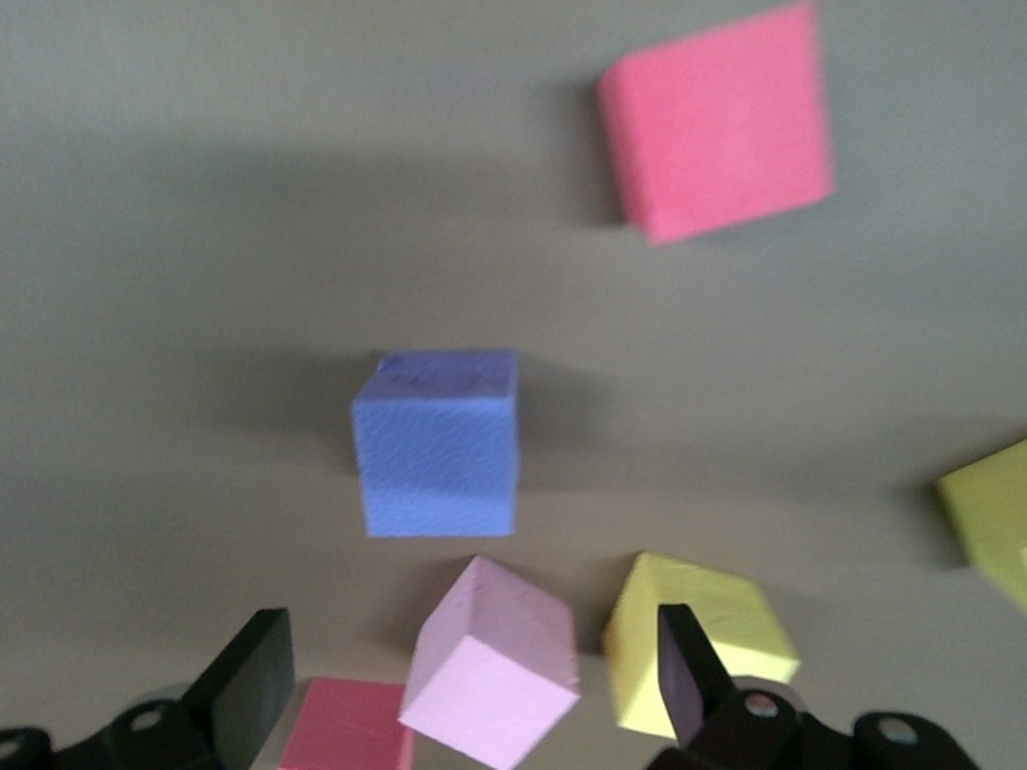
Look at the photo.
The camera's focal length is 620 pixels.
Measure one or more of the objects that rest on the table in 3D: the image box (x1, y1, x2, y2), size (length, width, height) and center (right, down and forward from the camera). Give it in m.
1. blue cube: [351, 351, 520, 537]; [0.060, 0.059, 0.066]; [-0.028, 0.021, 0.266] m

